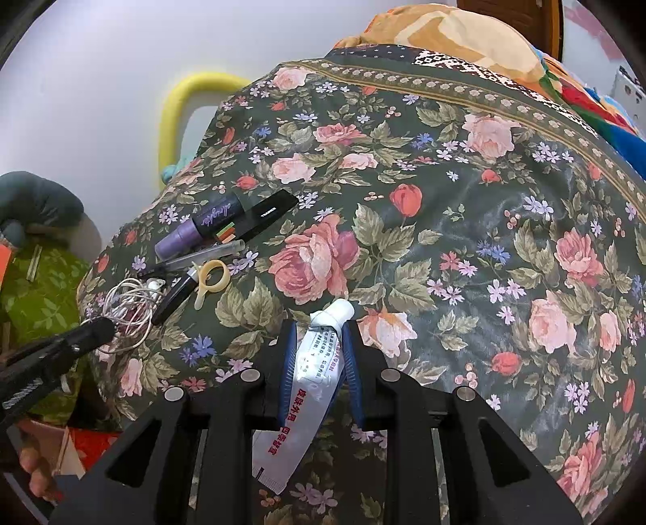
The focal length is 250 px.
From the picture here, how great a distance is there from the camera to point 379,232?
0.159 metres

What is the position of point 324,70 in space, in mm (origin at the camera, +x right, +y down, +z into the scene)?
(14, -286, 278)

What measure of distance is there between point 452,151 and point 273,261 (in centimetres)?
19.3

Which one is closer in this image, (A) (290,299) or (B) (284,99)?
(A) (290,299)

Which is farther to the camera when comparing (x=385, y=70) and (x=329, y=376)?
(x=385, y=70)

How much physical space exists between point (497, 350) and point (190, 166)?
38.3 cm

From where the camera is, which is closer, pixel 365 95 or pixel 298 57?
pixel 365 95

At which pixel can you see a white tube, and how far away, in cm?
[319, 363], 10.9 cm

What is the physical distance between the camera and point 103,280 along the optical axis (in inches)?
9.53

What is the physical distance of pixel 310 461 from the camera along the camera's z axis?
0.387ft

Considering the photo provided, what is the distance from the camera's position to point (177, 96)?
58.4 centimetres

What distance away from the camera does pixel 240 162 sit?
0.244m

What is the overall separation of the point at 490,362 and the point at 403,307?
0.227ft

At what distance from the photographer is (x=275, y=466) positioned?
85mm

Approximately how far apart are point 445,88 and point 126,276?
41.6cm

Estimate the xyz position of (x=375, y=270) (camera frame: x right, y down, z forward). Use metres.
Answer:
(0.041, 0.002, 0.165)

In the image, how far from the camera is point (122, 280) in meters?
0.225

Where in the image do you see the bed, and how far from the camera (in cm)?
(464, 226), 16.0 cm

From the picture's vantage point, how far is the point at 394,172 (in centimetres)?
19.0
